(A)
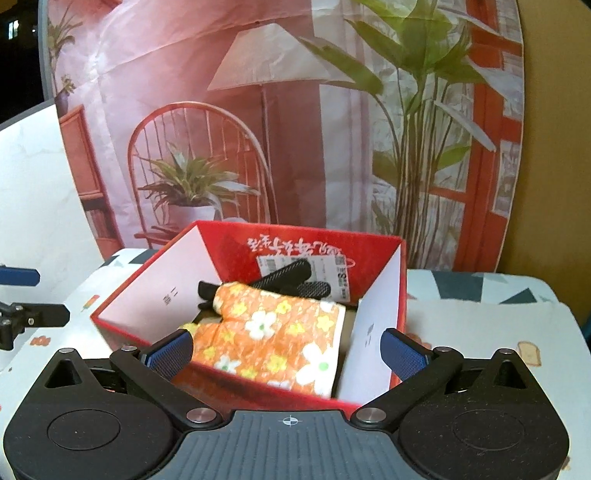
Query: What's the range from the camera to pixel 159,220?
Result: 29.5 in
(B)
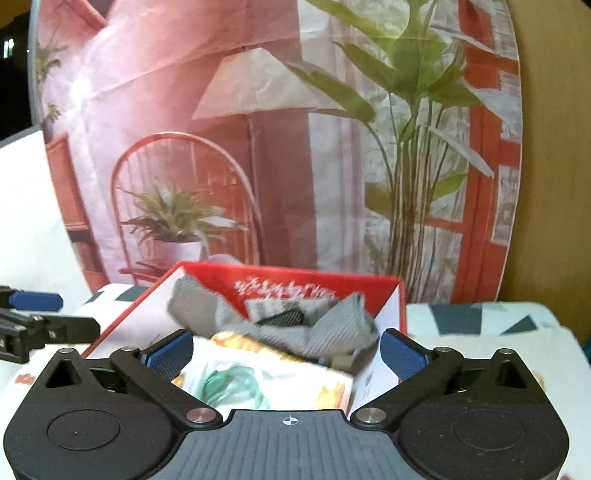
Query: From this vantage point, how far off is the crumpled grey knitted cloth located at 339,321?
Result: 11.1 in
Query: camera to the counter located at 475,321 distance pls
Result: 16.2 in
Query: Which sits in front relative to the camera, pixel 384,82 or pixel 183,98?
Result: Pixel 384,82
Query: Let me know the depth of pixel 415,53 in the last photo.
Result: 15.1 in
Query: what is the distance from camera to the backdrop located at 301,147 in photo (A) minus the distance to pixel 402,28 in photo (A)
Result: 6.7 in
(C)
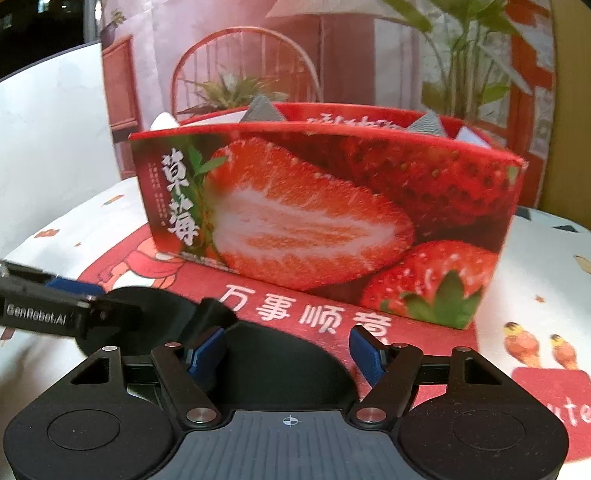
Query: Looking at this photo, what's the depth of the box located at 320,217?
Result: 7.7 in
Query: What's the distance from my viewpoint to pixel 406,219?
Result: 6.7 in
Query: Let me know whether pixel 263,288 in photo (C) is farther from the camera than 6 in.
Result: Yes
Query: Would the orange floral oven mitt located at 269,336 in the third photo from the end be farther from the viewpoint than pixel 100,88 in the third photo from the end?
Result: No
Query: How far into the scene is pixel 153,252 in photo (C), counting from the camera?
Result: 11.4 in
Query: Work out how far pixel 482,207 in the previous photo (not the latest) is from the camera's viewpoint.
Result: 18.0 in
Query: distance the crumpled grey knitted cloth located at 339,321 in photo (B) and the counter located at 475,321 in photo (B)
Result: 11.6 in
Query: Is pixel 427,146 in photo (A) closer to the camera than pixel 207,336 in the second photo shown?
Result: No
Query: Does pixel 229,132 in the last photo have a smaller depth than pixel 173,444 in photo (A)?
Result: No
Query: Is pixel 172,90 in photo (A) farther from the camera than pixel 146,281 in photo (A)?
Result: Yes
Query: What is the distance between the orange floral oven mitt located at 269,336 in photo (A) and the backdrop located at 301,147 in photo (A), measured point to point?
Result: 14.8 in
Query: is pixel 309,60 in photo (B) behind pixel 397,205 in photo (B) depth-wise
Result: No
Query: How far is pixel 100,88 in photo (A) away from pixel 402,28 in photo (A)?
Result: 29.0 in
